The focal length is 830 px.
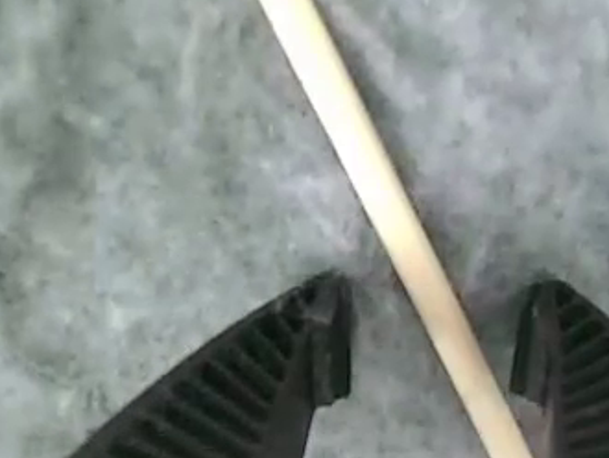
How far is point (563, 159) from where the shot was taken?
110 millimetres

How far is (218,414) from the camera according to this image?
98 mm

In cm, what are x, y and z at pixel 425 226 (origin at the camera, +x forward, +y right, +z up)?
(11.4, 1.7, 0.0)

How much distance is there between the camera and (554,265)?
11.5 centimetres

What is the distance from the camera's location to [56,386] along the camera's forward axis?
12.6cm

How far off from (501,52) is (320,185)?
0.030 metres

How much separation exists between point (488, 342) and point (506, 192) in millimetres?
23

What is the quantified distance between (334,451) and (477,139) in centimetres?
5.2

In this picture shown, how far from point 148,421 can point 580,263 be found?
0.061 m

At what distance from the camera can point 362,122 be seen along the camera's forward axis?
0.354ft

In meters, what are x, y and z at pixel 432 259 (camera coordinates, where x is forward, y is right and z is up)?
(0.114, 0.018, -0.004)

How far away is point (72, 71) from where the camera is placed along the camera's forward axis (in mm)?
109

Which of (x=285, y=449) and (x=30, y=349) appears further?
(x=30, y=349)

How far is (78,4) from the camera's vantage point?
106 mm

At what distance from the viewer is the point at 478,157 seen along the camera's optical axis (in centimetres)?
11.0

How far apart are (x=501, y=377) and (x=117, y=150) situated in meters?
0.063

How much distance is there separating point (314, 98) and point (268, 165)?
12 mm

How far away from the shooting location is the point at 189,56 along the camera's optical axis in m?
0.108

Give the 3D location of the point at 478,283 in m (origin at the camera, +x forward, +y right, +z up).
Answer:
(0.117, 0.025, -0.008)
